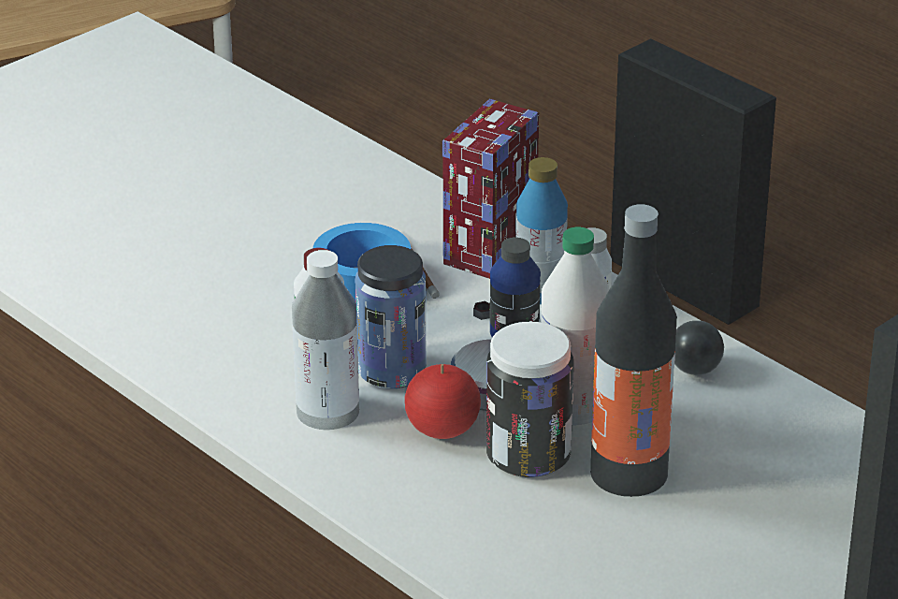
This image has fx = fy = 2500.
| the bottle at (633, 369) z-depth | 234 centimeters |
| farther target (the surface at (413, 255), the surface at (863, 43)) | the surface at (863, 43) |
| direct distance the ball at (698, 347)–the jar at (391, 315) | 32 centimeters |
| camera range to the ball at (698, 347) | 255 centimeters |
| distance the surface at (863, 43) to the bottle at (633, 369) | 261 centimeters |
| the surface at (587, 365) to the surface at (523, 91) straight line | 225 centimeters |
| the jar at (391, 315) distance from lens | 251 centimeters |
